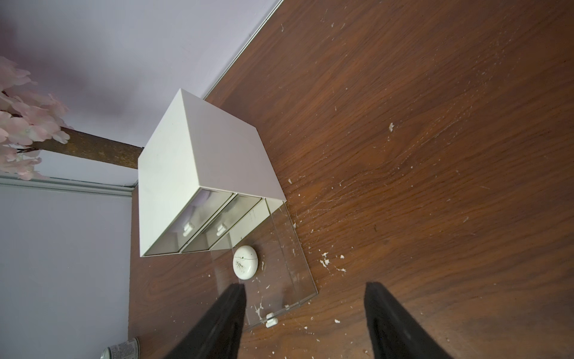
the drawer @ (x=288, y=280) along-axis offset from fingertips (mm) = 145
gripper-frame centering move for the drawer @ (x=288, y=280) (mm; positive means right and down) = (-14, 172)
